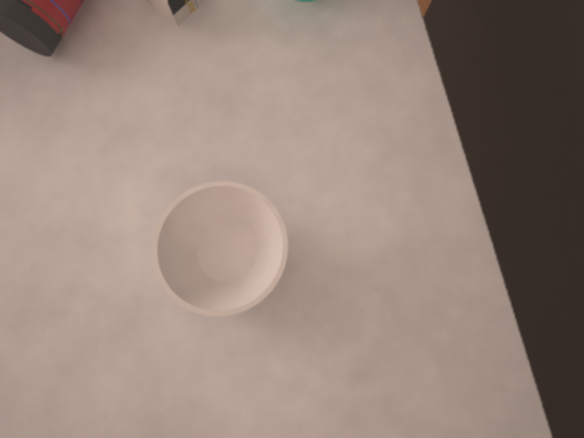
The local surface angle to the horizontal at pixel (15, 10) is 28 deg.
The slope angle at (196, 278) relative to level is 51 deg.
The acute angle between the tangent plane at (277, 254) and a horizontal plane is 61 deg.
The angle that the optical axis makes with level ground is 79 deg.
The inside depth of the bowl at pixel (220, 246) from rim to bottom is 30 mm.
